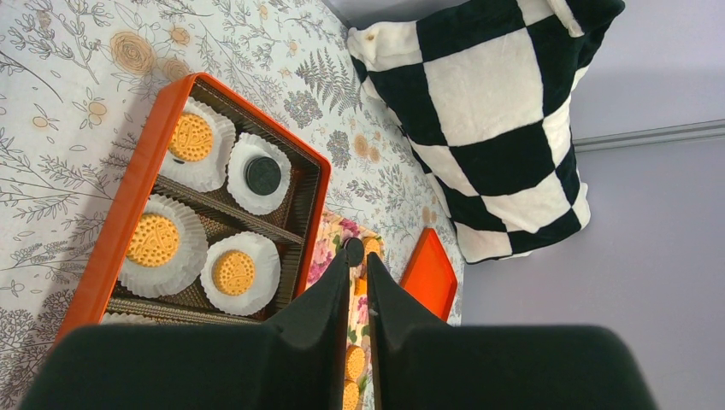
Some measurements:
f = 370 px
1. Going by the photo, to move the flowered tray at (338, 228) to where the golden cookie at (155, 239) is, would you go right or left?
left
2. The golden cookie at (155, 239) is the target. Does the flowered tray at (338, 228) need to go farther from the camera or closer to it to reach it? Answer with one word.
closer
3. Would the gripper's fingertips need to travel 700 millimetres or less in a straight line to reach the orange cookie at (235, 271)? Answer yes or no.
Yes.
